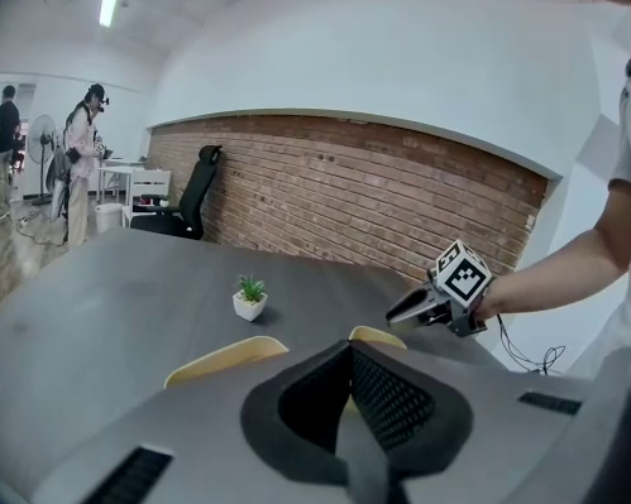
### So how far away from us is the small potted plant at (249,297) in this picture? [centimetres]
Looks like 36.9 centimetres.

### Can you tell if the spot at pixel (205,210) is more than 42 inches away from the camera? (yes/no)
Yes

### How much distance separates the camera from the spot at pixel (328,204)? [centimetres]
Estimated at 104.6 centimetres.

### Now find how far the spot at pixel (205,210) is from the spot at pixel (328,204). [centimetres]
Around 140.2 centimetres.

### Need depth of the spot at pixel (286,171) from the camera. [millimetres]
The spot at pixel (286,171) sits about 1175 millimetres away.

